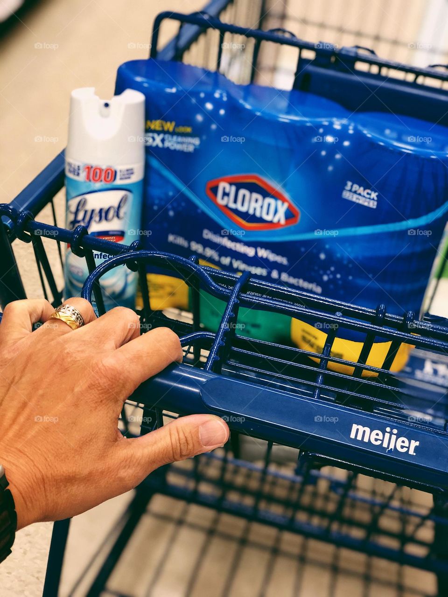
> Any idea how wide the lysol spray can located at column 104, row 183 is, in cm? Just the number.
6.6
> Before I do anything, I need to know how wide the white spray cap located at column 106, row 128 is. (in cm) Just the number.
6.6
